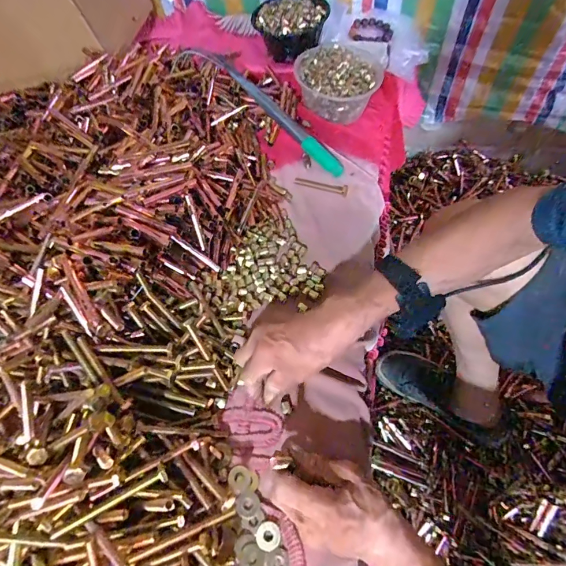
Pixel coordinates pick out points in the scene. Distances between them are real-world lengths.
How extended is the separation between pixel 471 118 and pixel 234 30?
0.68 meters

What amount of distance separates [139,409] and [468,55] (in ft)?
3.66

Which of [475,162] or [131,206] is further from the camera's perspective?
[475,162]

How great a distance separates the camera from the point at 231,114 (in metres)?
0.70

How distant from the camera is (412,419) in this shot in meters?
0.77

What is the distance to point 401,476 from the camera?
703mm

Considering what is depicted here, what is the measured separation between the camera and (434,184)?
1.07m

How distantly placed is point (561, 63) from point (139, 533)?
118.9 cm

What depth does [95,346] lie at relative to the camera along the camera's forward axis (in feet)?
1.48

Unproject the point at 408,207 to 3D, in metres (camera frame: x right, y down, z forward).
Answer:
(0.345, -0.209, 1.021)

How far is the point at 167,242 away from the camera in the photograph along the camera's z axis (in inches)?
19.76

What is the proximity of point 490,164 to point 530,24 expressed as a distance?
383mm

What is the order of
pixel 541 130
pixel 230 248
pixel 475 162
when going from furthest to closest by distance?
1. pixel 475 162
2. pixel 541 130
3. pixel 230 248

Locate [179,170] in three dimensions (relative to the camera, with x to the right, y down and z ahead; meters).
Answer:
(-0.152, -0.168, 0.549)

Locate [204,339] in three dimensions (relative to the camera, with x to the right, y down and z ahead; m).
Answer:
(-0.102, 0.072, 0.494)

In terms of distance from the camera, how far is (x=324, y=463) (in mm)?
395

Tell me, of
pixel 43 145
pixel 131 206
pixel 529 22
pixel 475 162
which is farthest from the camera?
pixel 475 162

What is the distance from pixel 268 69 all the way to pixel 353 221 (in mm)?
411

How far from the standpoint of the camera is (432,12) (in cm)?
80.1

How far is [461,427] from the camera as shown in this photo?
29.39 inches

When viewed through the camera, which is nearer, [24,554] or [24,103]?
[24,554]

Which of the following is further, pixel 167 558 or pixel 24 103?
pixel 24 103

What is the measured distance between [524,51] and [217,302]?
915 millimetres
